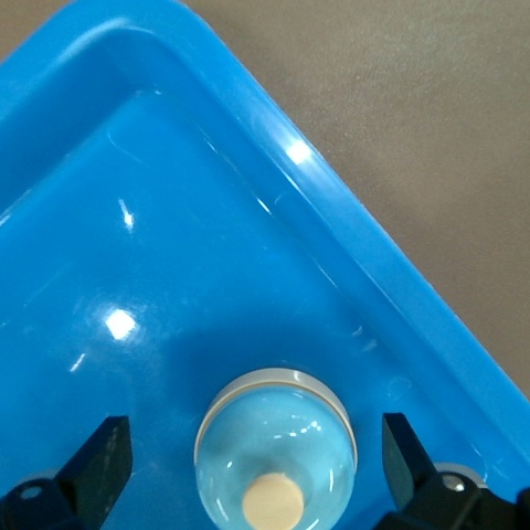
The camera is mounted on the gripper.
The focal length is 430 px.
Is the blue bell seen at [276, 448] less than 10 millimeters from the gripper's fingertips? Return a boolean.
False

